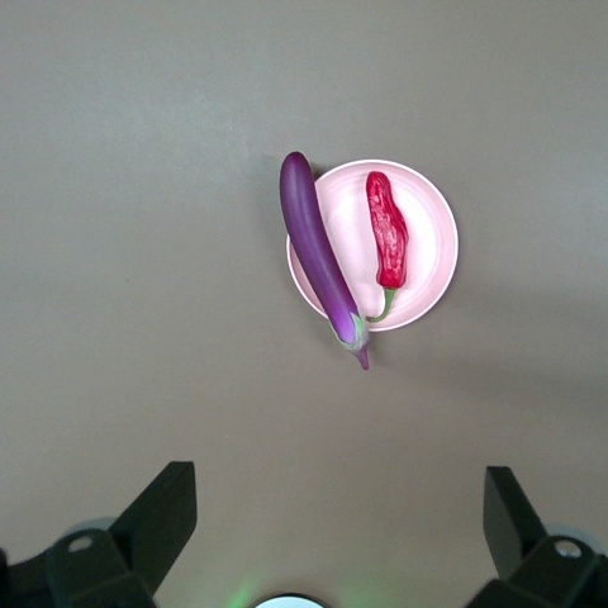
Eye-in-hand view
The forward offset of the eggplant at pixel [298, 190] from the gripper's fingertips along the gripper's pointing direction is 0.36 meters.
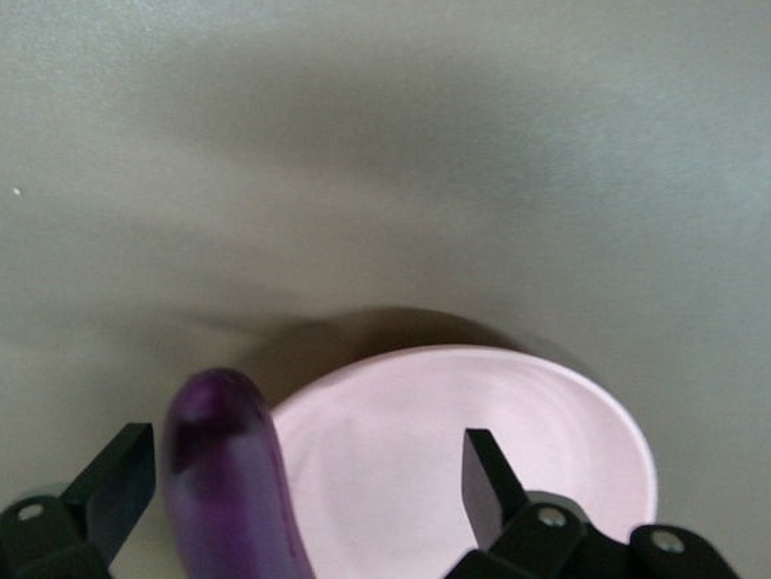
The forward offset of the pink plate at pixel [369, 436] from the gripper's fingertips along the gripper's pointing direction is 0.06 meters.
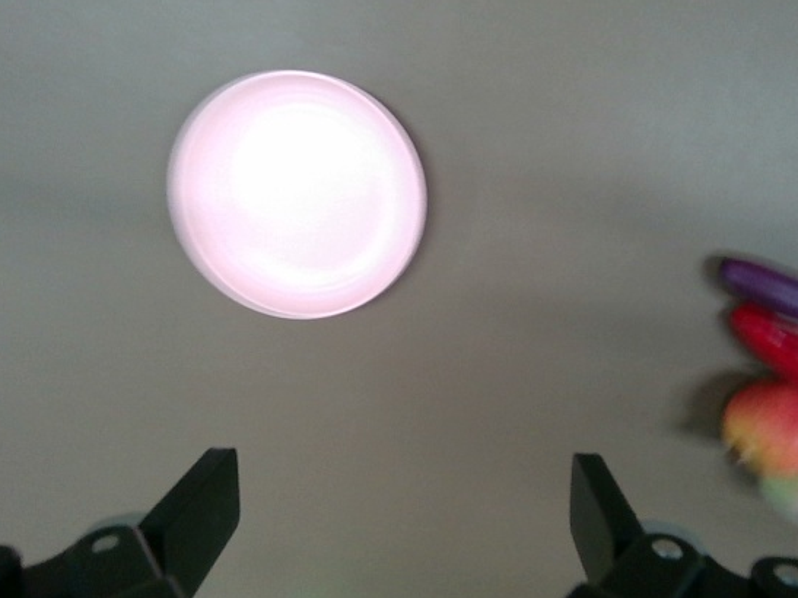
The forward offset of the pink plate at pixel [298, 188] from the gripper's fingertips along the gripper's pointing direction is 0.31 meters.
